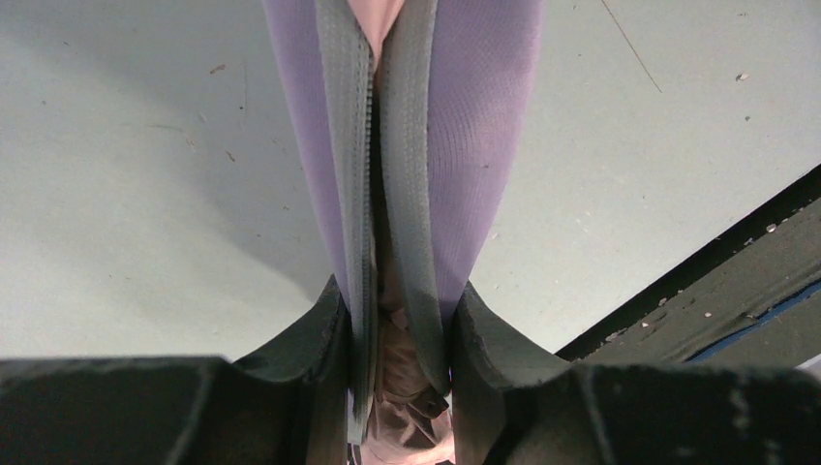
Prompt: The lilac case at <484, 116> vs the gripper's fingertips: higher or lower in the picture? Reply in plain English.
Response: The lilac case at <484, 116> is higher in the picture.

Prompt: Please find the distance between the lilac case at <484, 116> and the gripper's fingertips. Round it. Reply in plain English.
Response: 3 in away.

